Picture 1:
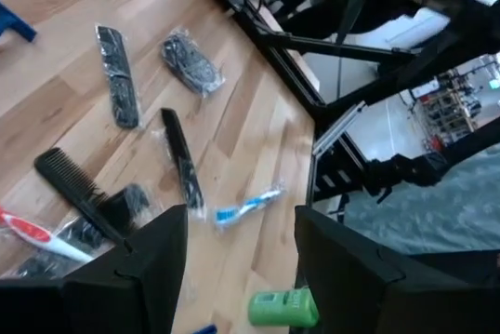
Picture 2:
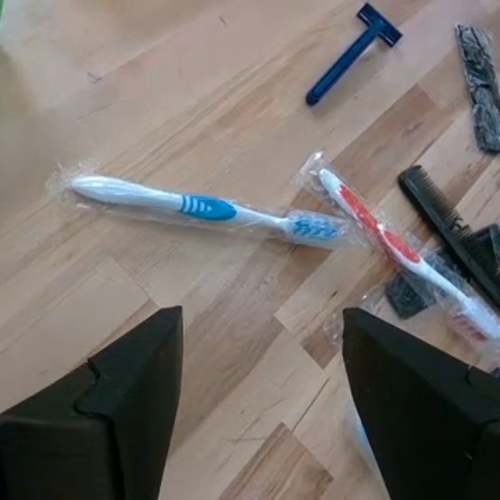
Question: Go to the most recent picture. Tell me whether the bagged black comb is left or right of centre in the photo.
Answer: right

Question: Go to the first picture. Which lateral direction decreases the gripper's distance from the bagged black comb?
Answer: left

